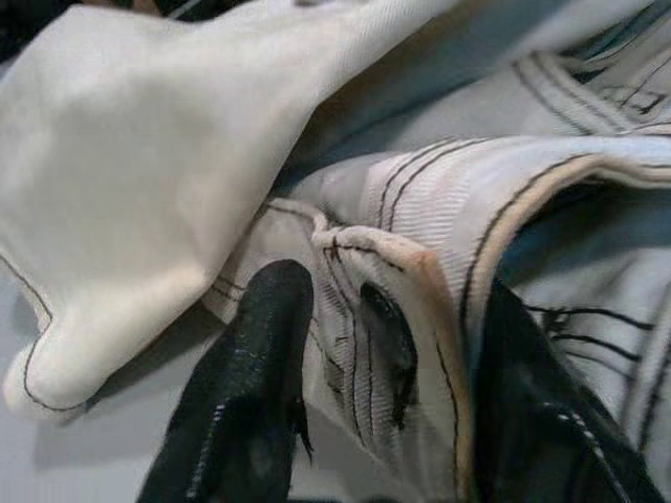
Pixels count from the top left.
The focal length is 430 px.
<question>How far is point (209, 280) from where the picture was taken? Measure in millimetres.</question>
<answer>Approx. 148 millimetres</answer>
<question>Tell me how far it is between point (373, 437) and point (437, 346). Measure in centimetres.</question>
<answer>Approx. 3.4 centimetres</answer>
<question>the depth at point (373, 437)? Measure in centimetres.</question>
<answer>Approx. 8.5 centimetres</answer>
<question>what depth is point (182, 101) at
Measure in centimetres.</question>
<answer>Approx. 12.5 centimetres</answer>
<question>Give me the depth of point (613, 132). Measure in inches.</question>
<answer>Approx. 3.8 inches</answer>
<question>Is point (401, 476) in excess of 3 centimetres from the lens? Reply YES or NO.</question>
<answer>YES</answer>
